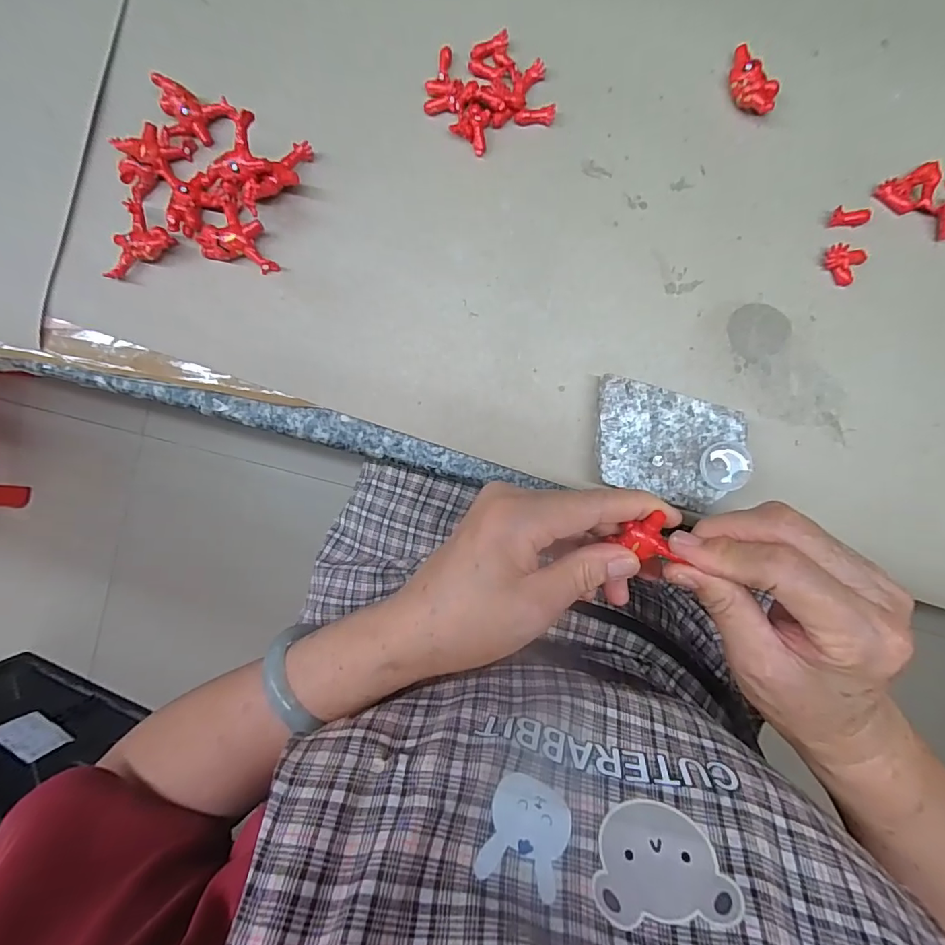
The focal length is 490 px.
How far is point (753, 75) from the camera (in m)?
0.271
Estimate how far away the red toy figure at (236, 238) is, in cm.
29.7
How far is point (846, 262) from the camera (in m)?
0.273
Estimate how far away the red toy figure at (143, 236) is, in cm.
30.2
